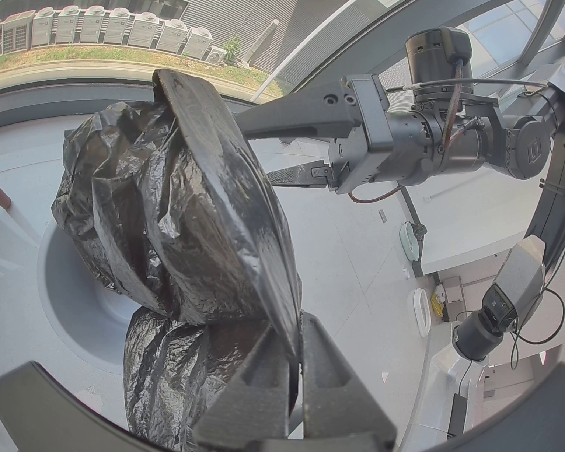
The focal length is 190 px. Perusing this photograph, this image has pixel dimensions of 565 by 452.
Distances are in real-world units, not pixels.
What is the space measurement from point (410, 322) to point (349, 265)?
0.94 metres

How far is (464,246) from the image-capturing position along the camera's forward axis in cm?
148.4

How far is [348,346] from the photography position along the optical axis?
2.321 ft

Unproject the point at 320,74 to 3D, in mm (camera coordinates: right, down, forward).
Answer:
(149, -619, 637)

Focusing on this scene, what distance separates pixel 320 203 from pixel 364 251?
42.7cm

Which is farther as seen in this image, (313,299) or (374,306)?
(374,306)

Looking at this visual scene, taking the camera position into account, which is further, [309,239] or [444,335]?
[309,239]

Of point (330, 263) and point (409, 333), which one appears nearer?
point (330, 263)

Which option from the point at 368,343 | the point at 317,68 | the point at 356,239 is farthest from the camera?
the point at 356,239

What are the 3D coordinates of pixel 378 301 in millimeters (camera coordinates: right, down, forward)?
(552, 443, 1000)

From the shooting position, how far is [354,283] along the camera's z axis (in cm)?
88.5

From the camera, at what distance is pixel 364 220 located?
121.5 centimetres

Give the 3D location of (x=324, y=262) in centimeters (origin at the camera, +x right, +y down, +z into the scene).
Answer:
(17.6, 15.2, 78.4)

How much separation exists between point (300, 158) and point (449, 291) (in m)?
3.10

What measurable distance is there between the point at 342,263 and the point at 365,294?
0.24 metres

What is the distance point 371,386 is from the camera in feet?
2.33

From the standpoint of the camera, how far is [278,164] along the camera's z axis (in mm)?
793

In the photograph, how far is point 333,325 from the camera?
690mm

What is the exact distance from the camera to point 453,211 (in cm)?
201.2

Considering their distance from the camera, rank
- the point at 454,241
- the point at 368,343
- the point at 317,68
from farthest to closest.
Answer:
the point at 454,241, the point at 368,343, the point at 317,68

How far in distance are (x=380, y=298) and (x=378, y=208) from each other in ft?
2.59

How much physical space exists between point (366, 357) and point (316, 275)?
508 millimetres

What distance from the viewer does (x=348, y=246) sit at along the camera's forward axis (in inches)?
37.76
